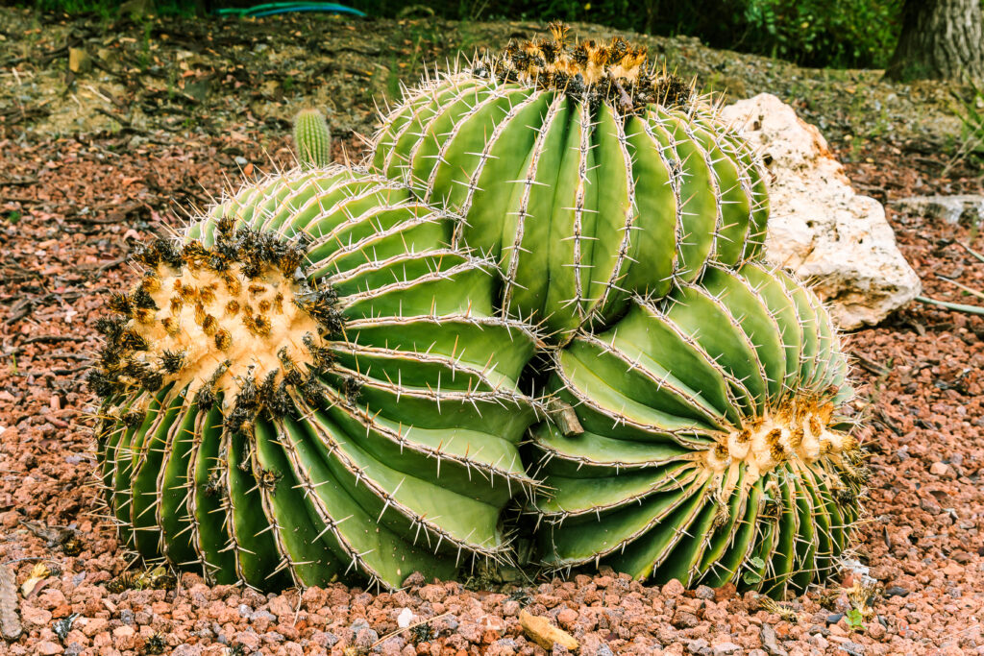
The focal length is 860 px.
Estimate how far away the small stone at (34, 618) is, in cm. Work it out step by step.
Edges: (21, 617), (51, 617)
Actual span ~ 7.5 cm
Apparent span = 51 - 21 = 30 px
Depth = focal length * actual span / apparent span = 860 * 7.5 / 30 = 215.0 cm
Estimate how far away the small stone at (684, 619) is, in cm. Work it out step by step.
Edges: (670, 621), (698, 621)
Actual span ~ 7.4 cm
Apparent span = 698 - 670 = 28 px
Depth = focal length * actual span / apparent span = 860 * 7.4 / 28 = 227.3 cm
